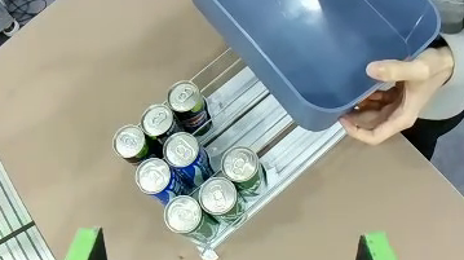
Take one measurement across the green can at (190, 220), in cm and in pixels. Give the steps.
Actual span: about 4.6 cm
Endpoints: (177, 233), (201, 210)
Span in the image = sqrt((201 - 177)^2 + (233 - 210)^2) = 33 px
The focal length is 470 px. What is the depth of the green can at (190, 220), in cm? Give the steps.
Distance from the camera = focal length * actual span / span in the image = 470 * 4.6 / 33 = 65.5 cm
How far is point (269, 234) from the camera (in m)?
0.722
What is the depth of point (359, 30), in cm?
57.3
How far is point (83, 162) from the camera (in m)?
0.830
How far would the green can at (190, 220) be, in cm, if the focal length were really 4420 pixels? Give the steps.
Distance from the camera = focal length * actual span / span in the image = 4420 * 4.6 / 33 = 616.1 cm
